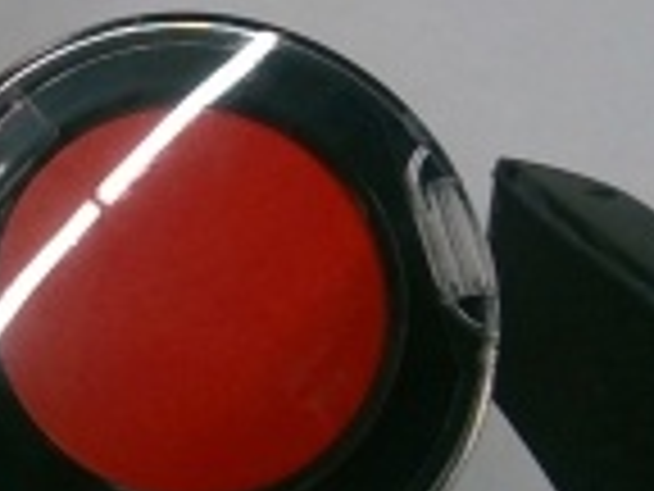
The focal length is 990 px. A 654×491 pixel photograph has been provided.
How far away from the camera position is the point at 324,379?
0.087 metres

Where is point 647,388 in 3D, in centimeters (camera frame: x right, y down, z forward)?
(2.3, 1.0, 8.2)

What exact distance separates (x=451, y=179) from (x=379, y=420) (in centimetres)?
2.2

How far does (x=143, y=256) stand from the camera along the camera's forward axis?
85 millimetres

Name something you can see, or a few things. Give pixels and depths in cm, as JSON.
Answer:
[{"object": "small round red-faced case", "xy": [193, 311], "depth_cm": 8.5}]

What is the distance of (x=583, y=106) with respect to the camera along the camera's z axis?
19.8cm

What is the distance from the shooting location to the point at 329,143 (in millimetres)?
92

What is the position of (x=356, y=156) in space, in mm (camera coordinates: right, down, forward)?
(2, -8, 92)

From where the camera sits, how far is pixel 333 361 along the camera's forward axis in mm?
88

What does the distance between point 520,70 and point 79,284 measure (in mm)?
133

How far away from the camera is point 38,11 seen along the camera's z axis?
0.180m

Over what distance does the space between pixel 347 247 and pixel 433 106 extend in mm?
105

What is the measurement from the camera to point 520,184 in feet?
0.328

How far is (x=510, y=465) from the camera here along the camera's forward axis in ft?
0.541

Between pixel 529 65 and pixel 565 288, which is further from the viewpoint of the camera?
pixel 529 65

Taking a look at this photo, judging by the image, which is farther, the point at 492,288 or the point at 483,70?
the point at 483,70

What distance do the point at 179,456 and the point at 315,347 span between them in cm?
1.5
